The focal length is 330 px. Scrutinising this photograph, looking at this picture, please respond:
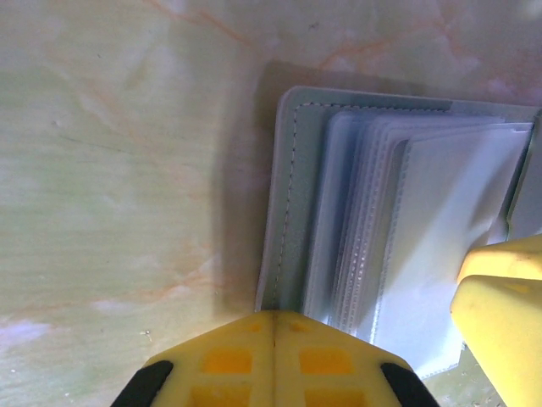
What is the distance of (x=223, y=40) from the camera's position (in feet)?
0.217

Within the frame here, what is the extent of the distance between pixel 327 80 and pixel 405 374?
6.5 centimetres

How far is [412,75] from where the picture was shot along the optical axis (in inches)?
3.59

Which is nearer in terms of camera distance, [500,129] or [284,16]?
[284,16]

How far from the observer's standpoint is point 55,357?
0.071m

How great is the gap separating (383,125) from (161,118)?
0.048 m

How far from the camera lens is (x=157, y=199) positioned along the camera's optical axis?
7.1 centimetres

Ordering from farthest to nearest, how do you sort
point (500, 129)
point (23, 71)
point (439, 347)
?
point (439, 347), point (500, 129), point (23, 71)

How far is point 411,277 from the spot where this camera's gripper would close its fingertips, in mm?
42

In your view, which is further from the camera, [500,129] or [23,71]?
[500,129]

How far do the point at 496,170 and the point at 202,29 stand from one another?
96mm

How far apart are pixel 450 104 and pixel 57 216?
10.6cm

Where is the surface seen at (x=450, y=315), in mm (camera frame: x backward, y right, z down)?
(-119, 65, 40)

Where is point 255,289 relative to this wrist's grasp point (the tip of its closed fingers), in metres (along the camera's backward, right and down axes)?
(0.005, -0.005, -0.006)

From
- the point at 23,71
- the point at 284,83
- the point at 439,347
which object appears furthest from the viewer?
the point at 439,347

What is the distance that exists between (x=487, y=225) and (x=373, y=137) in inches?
2.60

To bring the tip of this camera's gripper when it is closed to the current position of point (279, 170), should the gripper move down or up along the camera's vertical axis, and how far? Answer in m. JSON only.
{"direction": "up", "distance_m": 0.037}

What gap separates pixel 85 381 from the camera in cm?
7.7

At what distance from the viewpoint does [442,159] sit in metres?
0.088

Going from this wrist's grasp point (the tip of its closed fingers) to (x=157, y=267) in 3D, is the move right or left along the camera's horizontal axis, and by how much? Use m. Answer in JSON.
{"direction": "left", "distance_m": 0.027}

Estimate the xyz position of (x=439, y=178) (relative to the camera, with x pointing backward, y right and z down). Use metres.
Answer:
(-0.090, 0.046, -0.007)

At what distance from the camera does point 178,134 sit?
68mm

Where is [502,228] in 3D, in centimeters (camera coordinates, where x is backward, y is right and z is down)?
(-12.9, 9.1, 1.0)

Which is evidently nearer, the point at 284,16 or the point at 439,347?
the point at 284,16

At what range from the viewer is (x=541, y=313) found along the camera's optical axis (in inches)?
2.98

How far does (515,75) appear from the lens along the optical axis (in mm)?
111

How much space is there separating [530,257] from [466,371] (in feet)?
0.335
